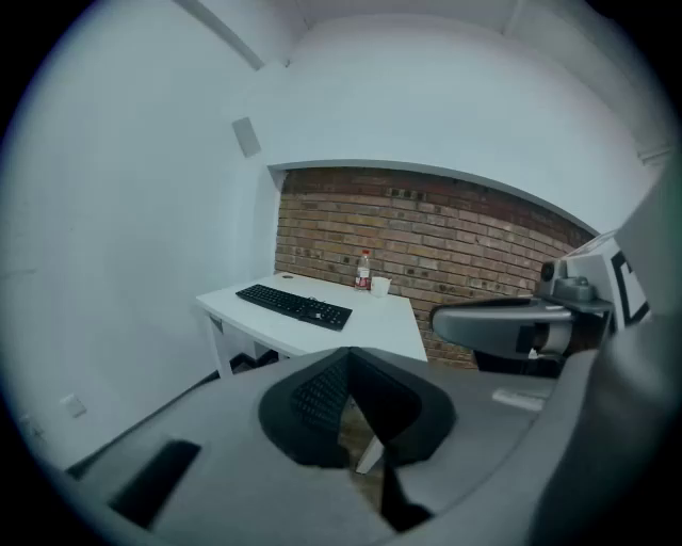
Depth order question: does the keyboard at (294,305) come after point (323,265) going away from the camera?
no
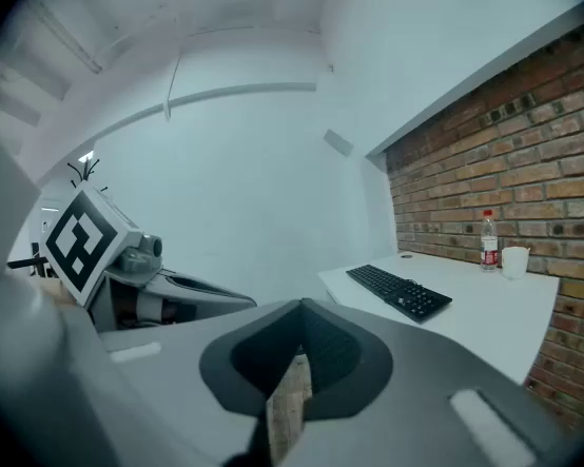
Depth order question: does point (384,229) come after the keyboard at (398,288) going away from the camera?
yes
